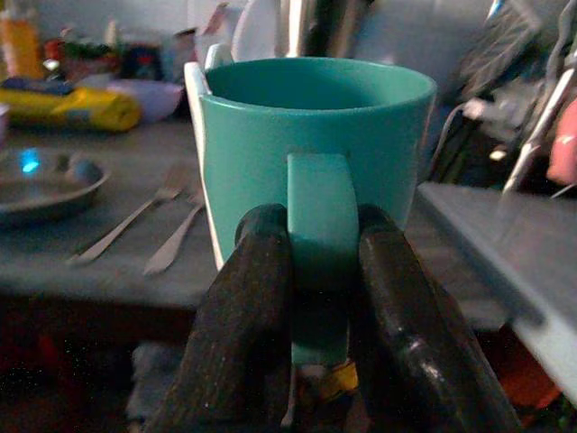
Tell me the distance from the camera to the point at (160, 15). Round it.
Roughly 81 centimetres
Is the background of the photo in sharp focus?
No, the background appears blurry and lacks fine detail.
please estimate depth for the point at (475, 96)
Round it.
Roughly 70 centimetres
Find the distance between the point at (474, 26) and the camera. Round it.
Roughly 79 centimetres
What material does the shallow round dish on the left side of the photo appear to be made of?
The shallow round dish appears to be made of shiny metal.
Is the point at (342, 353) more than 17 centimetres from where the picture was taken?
No
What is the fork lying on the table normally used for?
A fork is normally used for picking up and eating food.
